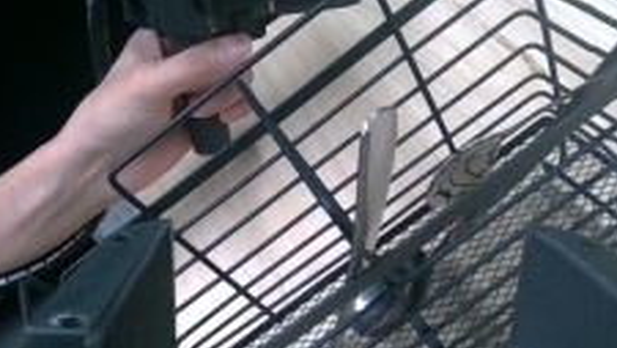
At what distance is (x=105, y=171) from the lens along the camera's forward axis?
0.334 meters

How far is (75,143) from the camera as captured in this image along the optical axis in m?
0.322

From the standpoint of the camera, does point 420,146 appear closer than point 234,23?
No

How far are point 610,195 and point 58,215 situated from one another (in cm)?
28.9

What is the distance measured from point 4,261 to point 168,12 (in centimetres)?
17.8

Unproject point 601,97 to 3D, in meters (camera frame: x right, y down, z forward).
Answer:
(0.075, -0.019, 0.156)

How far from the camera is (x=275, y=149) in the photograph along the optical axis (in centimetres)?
39.4

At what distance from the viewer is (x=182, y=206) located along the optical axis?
409 mm

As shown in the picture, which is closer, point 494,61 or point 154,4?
point 154,4

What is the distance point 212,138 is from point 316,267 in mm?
99

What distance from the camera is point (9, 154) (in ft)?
4.038

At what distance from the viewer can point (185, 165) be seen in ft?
1.394

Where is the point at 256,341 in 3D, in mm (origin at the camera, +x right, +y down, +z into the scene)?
(-26, 82, 288)

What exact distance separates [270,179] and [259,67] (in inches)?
4.34

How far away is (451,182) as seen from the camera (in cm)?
25.4

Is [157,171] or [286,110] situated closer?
[286,110]

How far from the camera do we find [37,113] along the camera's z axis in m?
1.183

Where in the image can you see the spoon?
[360, 247]
